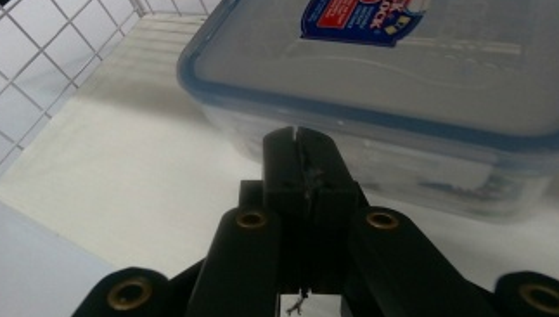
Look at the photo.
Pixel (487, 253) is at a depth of 12 centimetres.
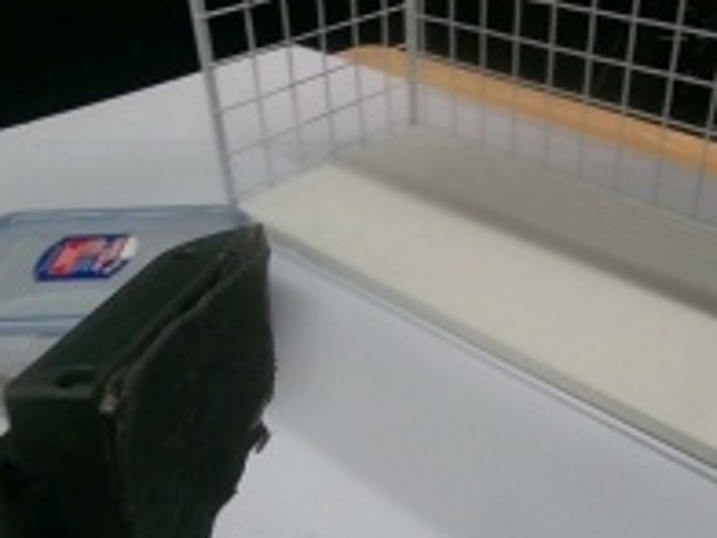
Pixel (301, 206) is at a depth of 47 centimetres.
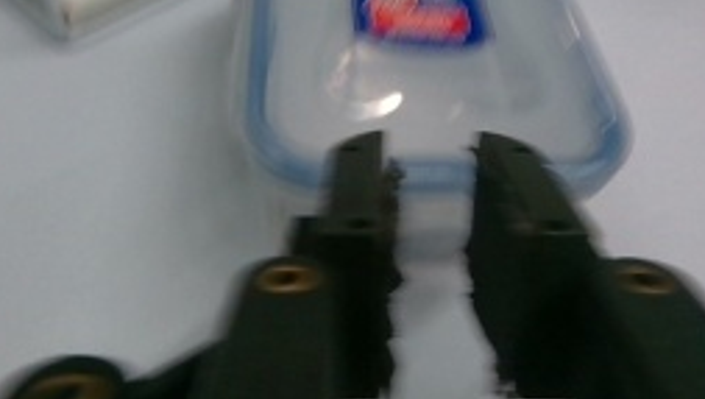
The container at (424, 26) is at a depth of 15 centimetres.
